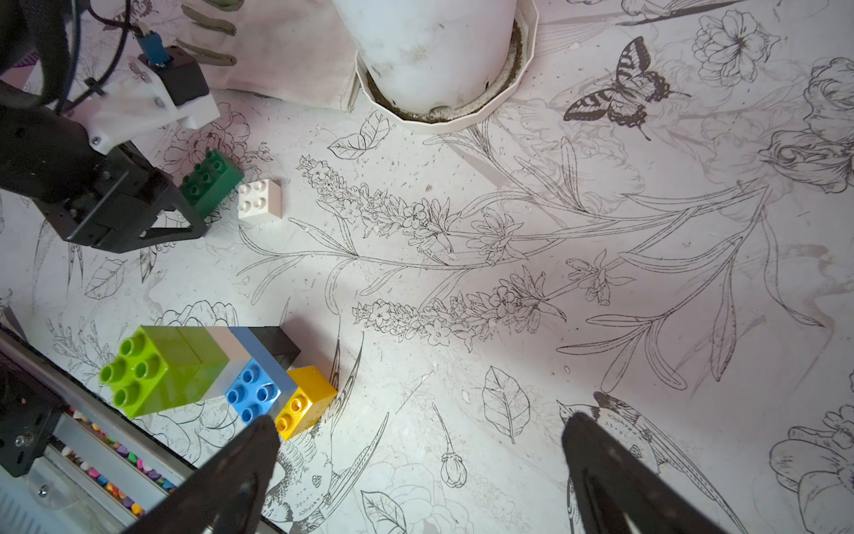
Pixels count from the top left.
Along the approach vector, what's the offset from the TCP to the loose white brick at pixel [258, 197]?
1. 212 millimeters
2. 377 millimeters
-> 1
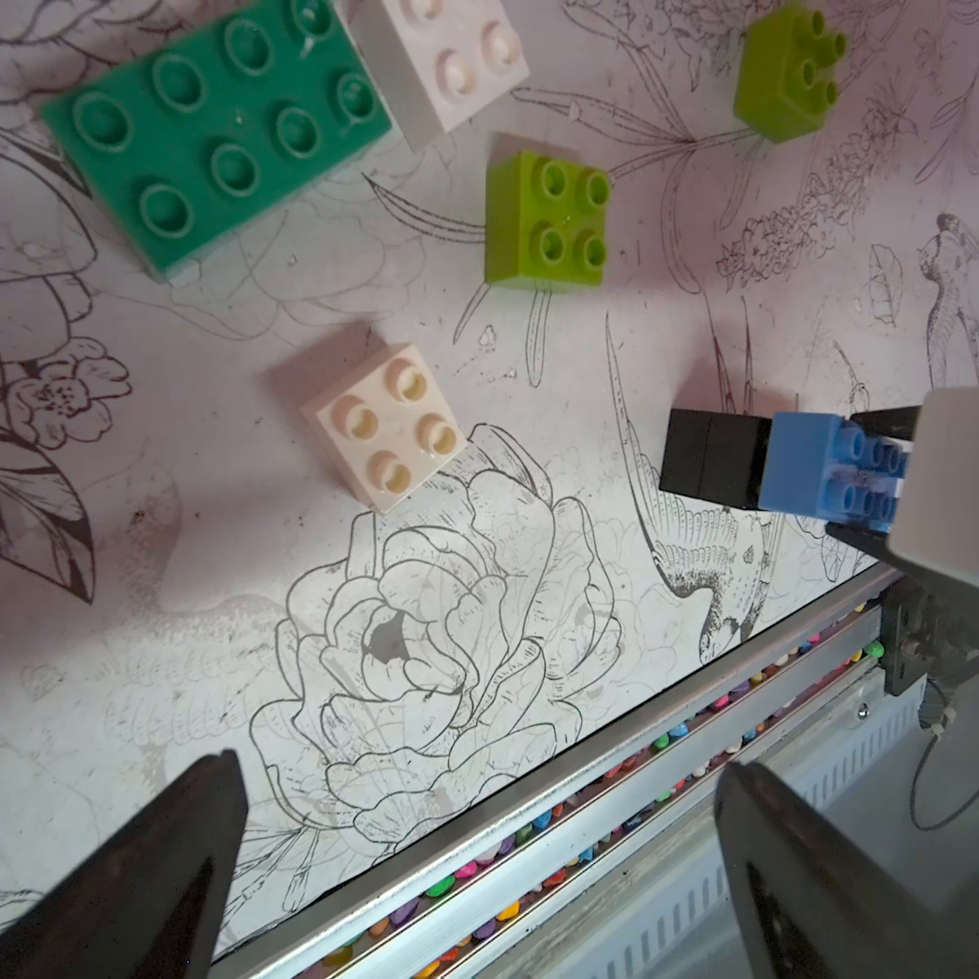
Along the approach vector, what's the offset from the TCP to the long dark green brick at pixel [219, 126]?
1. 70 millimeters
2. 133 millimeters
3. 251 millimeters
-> 1
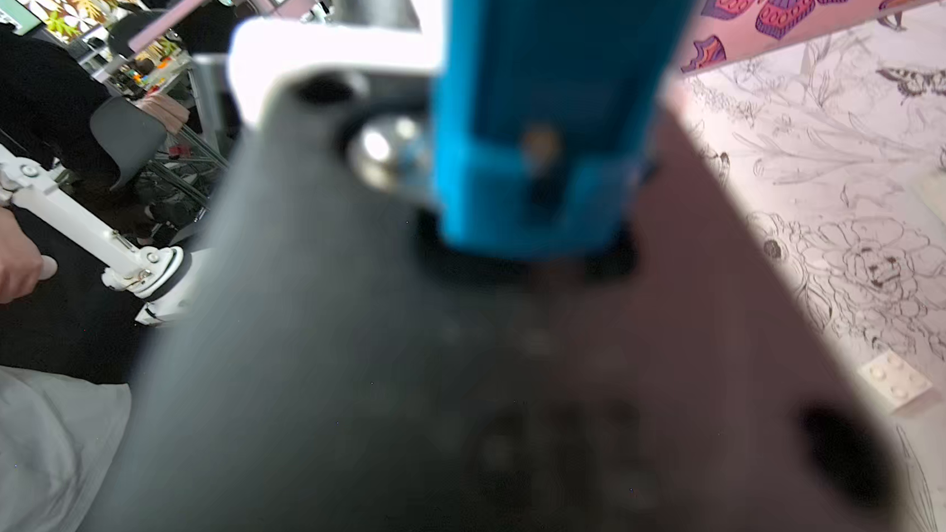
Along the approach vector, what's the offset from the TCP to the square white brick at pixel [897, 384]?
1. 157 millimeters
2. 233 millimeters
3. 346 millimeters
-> 1
